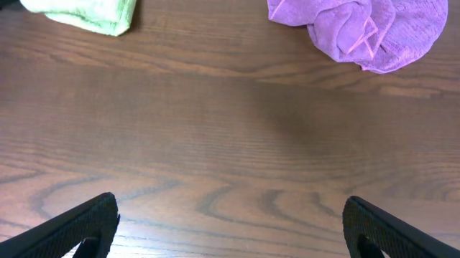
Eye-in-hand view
Operator: What's the distance between the gripper's fingertips and the purple cloth @ 359,32 in centimeters?
Robot: 42.5
